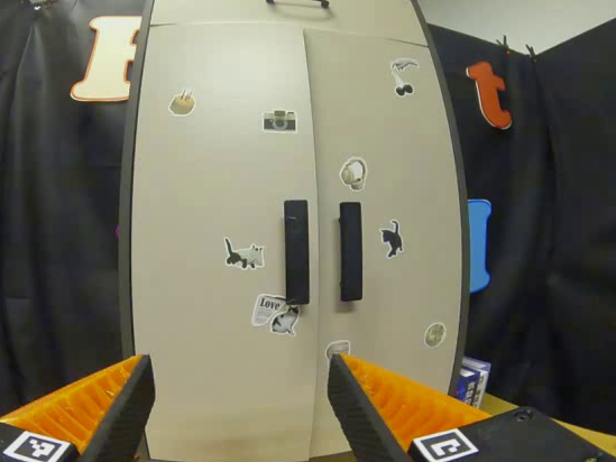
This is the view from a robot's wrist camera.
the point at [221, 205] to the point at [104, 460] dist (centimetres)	36
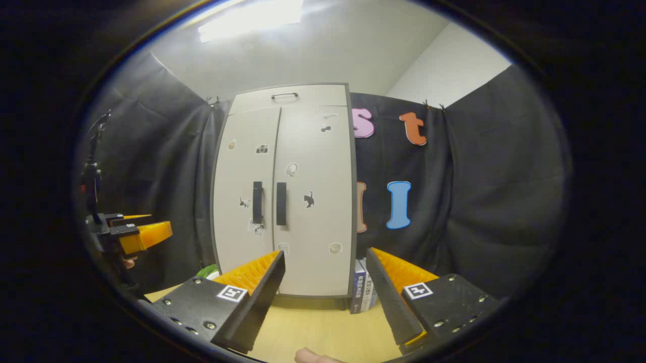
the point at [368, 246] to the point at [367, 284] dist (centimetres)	39
